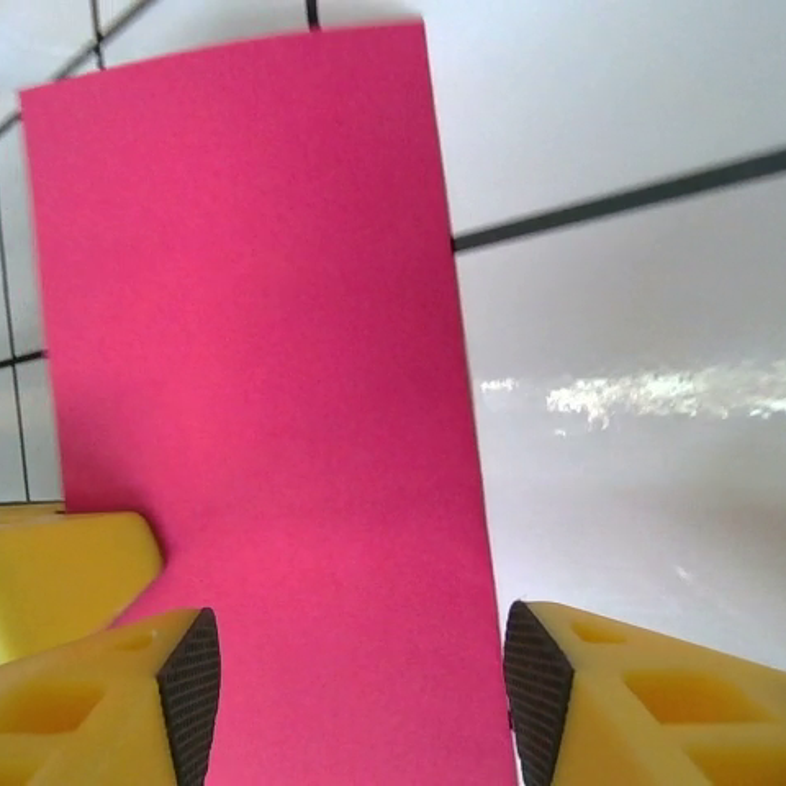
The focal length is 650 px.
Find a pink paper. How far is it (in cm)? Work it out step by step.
Position in the image: (252, 315)
Edge pixels: (60, 450), (468, 402)
Size in pixels = √((468 − 60)² + (450 − 402)²) = 411 px
Physical size ≈ 9.6 cm
Depth = focal length × physical size / size in pixels = 650 × 9.6 / 411 = 15.2 cm
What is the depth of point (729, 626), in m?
0.106
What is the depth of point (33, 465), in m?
0.284
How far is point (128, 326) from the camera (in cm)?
14.9
